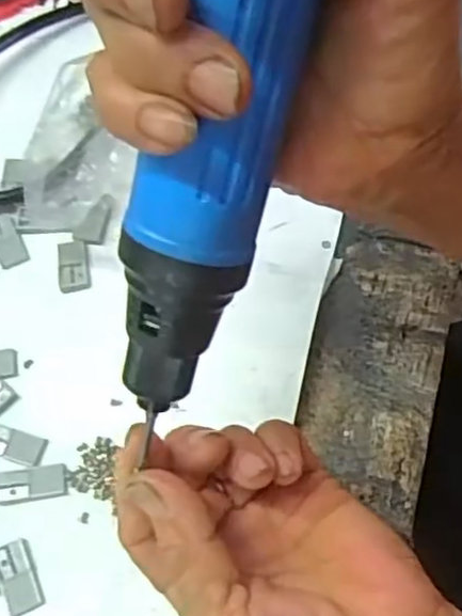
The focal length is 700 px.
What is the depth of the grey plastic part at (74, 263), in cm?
33.2
